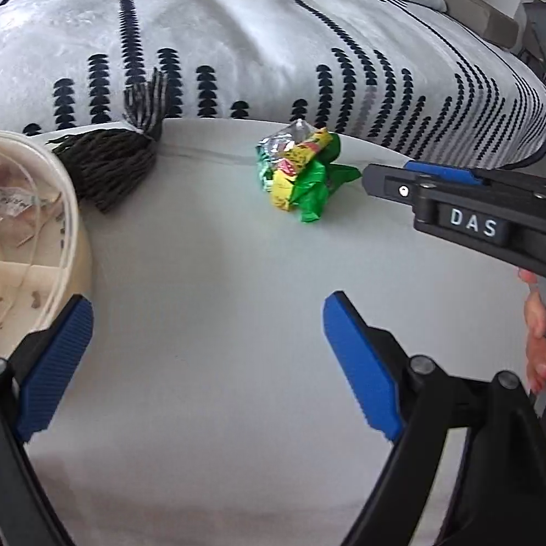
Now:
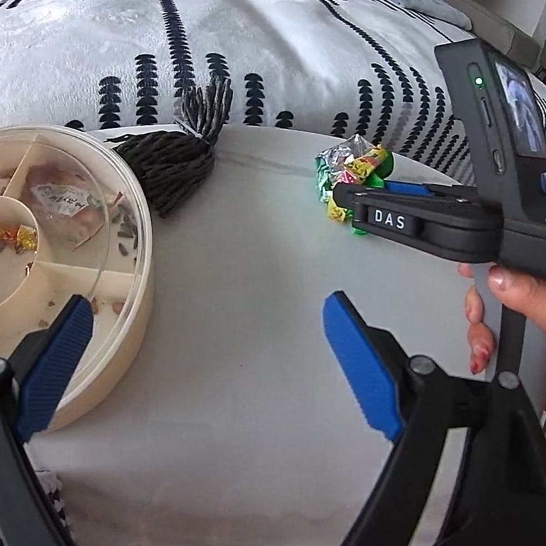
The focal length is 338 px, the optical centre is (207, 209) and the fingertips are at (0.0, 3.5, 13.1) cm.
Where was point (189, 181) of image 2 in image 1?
[129, 176]
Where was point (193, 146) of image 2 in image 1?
[132, 142]
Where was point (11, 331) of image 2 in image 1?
out of view
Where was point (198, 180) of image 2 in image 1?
[139, 175]
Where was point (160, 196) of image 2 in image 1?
[98, 193]
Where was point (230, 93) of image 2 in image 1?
[175, 86]
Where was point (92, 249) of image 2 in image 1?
[36, 246]
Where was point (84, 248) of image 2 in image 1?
[28, 245]
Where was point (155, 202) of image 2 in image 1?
[93, 199]
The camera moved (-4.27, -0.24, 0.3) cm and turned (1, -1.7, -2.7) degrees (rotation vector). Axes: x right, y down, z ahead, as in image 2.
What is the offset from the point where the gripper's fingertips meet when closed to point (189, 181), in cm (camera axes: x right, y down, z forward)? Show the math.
Match in image 1: (129, 176)
Lens distortion: small
Without the rotation = (129, 176) rotated by (-1, 1.7, 2.7) degrees = (141, 179)
Shift in x = 141 - 189 = -48 px
Pixels from centre = 141 - 207 = -66 px
Depth = (focal length * move right - pixels from centre * move ahead) / shift = (338 * (-4.27) - (-66) * 0.3) / (-48) = (-1443.26 - (-19.8)) / (-48) = -1423.46 / (-48) = 29.7 cm
Right of the camera = (x - centre x) * depth / focal length = (189 - 207) * 29.7 / 338 = -1.6 cm
Down from the camera = (y - centre y) * depth / focal length = (181 - 209) * 29.7 / 338 = -2.5 cm
Offset = (right, down, depth) - fingertips = (-1.6, -2.5, 29.7) - (0.0, 3.5, 13.1) = (-1.6, -6.0, 16.6) cm
Between the fingers? no
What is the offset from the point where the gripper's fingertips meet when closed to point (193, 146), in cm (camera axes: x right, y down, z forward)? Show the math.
Match in image 1: (132, 142)
Lens distortion: small
Without the rotation = (132, 142) rotated by (-1, 1.7, 2.7) degrees = (146, 145)
Shift in x = 146 - 193 = -47 px
Pixels from centre = 146 - 207 = -61 px
Depth = (focal length * move right - pixels from centre * move ahead) / shift = (338 * (-4.27) - (-61) * 0.3) / (-47) = (-1443.26 - (-18.3)) / (-47) = -1424.96 / (-47) = 30.3 cm
Right of the camera = (x - centre x) * depth / focal length = (193 - 207) * 30.3 / 338 = -1.3 cm
Down from the camera = (y - centre y) * depth / focal length = (146 - 209) * 30.3 / 338 = -5.6 cm
Offset = (right, down, depth) - fingertips = (-1.3, -5.6, 30.3) - (0.0, 3.5, 13.1) = (-1.3, -9.1, 17.2) cm
Between the fingers? no
